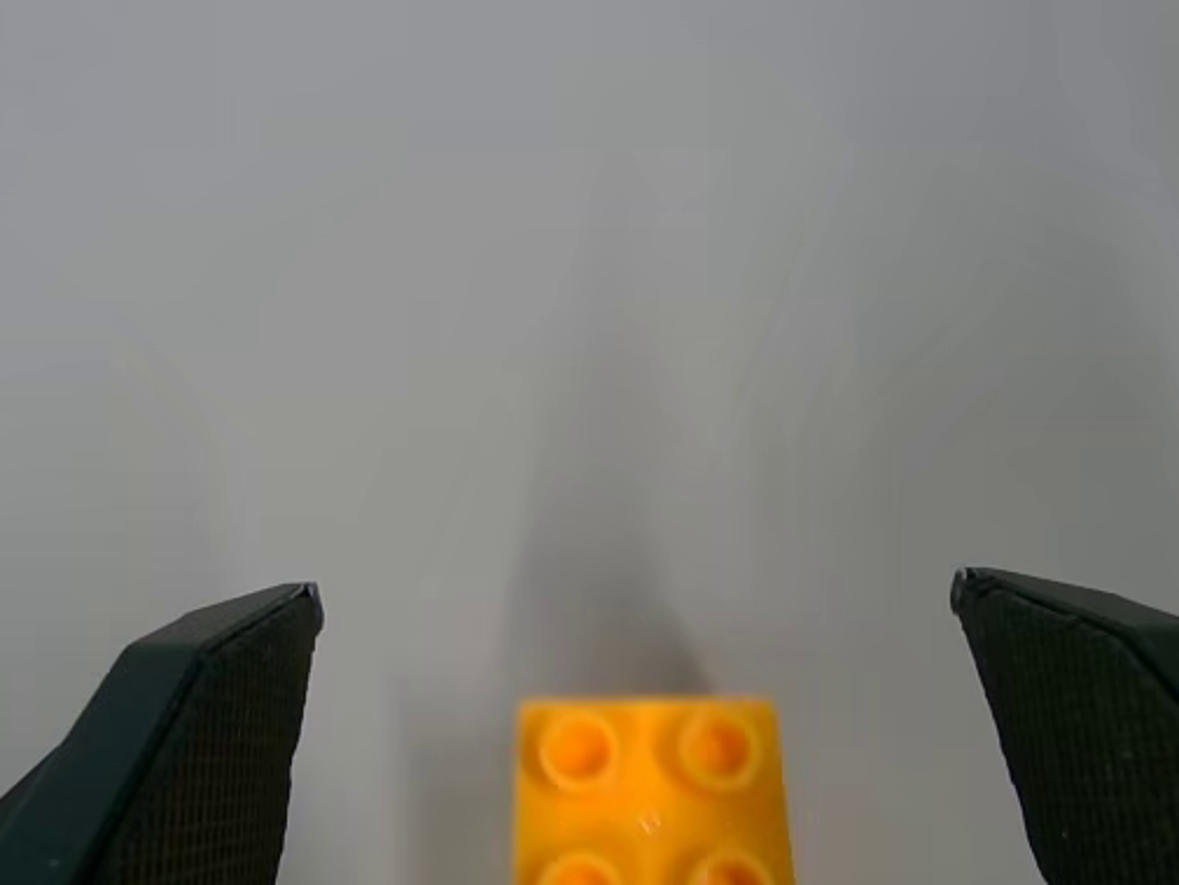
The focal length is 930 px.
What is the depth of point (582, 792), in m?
0.118
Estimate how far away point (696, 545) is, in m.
0.173
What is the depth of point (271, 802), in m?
0.083
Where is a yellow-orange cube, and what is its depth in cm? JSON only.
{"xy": [654, 841], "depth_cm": 11.5}
